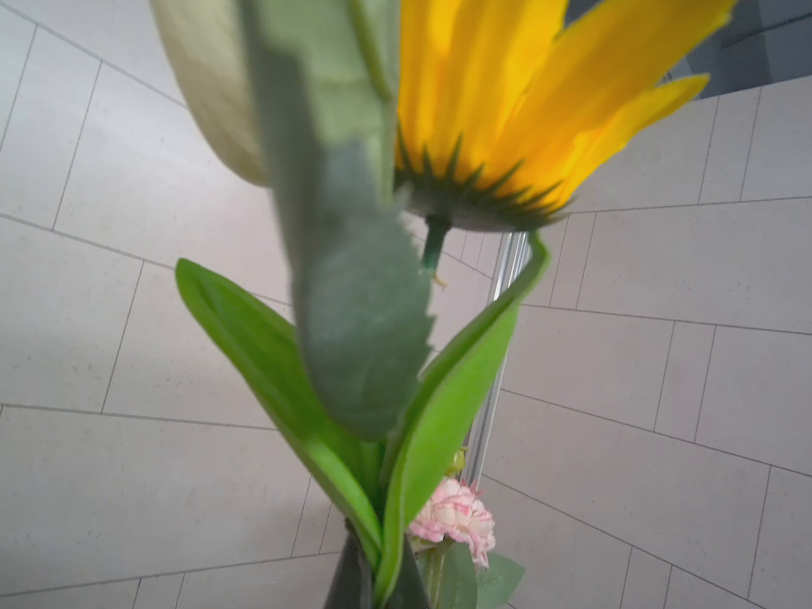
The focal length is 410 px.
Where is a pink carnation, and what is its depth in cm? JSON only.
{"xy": [454, 515], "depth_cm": 28.3}
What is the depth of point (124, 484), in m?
0.336
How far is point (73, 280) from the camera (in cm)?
30.0
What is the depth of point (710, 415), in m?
0.426
